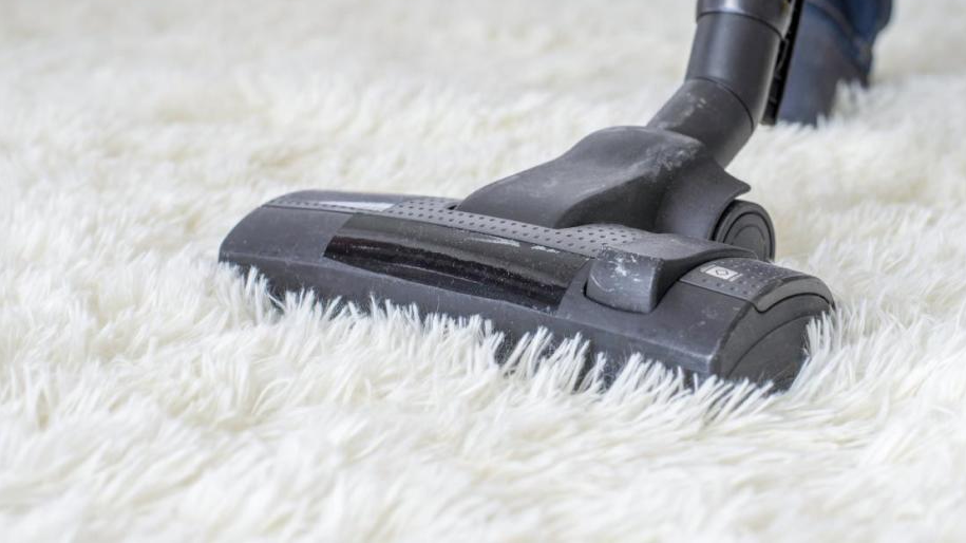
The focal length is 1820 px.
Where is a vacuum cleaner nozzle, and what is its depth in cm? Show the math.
Position in the image: (541, 281)
Endpoints: (237, 228), (830, 307)
Size in the image = sqrt((830 - 237)^2 + (307 - 228)^2) = 598 px
Physical size: about 24.1 cm
Distance from the camera = focal length * physical size / size in the image = 1820 * 24.1 / 598 = 73.3 cm
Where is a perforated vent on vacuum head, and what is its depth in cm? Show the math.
Position in the image: (473, 222)
Endpoints: (268, 204), (638, 238)
Size in the image = sqrt((638 - 268)^2 + (238 - 204)^2) = 372 px
Physical size: about 15.6 cm
Distance from the camera = focal length * physical size / size in the image = 1820 * 15.6 / 372 = 76.3 cm
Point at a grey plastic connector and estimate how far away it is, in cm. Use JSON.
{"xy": [737, 32], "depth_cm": 92.2}
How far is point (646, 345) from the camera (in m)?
0.69
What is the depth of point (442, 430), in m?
0.67
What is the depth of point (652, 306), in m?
0.70
